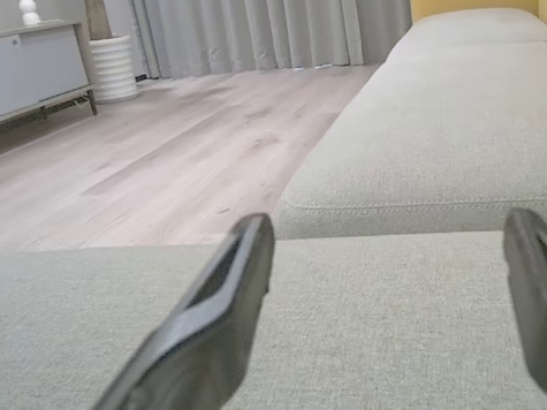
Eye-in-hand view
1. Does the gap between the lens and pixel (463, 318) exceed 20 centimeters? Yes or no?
yes
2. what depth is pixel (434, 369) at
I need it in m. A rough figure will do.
about 0.30 meters
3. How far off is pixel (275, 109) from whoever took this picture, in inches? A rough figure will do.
about 107 inches
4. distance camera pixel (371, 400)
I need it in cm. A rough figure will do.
about 29 centimeters
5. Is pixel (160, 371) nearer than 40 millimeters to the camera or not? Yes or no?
no
